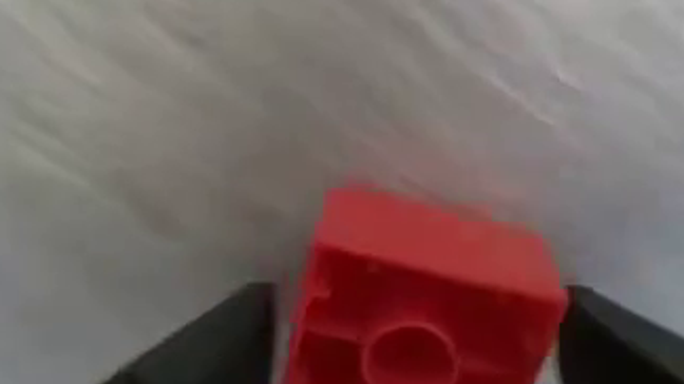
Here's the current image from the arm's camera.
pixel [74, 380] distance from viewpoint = 13 centimeters
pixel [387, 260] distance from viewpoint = 9 centimeters
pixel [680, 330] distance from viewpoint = 11 centimeters
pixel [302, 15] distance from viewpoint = 10 centimeters
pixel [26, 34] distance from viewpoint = 11 centimeters
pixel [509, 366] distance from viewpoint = 9 centimeters
